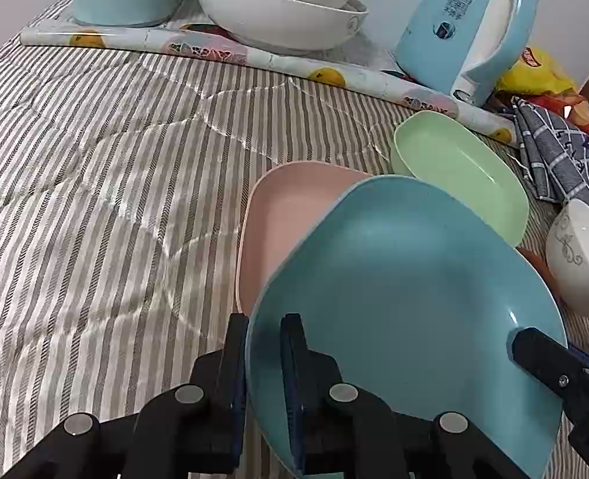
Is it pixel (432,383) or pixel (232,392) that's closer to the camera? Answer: Out of pixel (432,383) and pixel (232,392), closest to the camera is pixel (232,392).
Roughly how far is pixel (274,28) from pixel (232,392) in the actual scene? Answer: From pixel (274,28) to pixel (232,392) it is 316 mm.
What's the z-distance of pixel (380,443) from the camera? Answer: The depth of pixel (380,443) is 63 mm.
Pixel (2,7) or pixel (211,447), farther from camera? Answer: Of the pair pixel (2,7) and pixel (211,447), the one farther out is pixel (2,7).
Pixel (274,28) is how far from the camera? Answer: The image puts pixel (274,28) at a depth of 293 mm.
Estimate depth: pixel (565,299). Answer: From the viewpoint of this photo, pixel (565,299) is 262 mm away.
